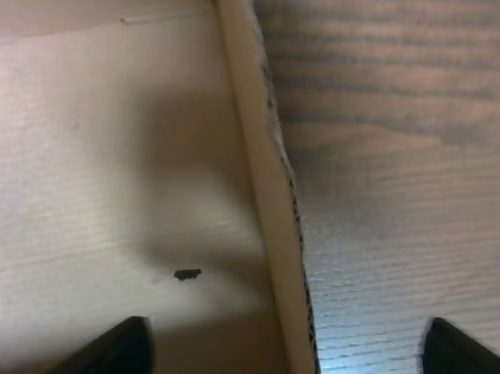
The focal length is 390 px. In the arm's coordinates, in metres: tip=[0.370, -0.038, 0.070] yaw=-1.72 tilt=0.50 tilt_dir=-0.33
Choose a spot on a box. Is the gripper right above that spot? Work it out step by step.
Box: pixel (96, 178)
Spot straight below the gripper: (263, 282)
Offset right in the image ~ -0.075 m
Offset up in the image ~ 0.046 m
Image right, in the arm's axes = (cos(yaw), sin(yaw)) = (cos(-1.72), sin(-1.72)) = (-0.149, -0.989)
Image up, in the arm's axes = (-sin(yaw), cos(yaw)) = (0.989, -0.149)
Move = offset right * image right + offset up * image up = -0.075 * (-0.149, -0.989) + 0.046 * (0.989, -0.149) = (0.057, 0.067) m
New position = tip + move = (0.370, -0.038) + (0.057, 0.067) = (0.427, 0.029) m
Distance to move = sqrt(0.057**2 + 0.067**2) = 0.088 m
Lined up (within 0.02 m)? 0.088 >= 0.02, so no
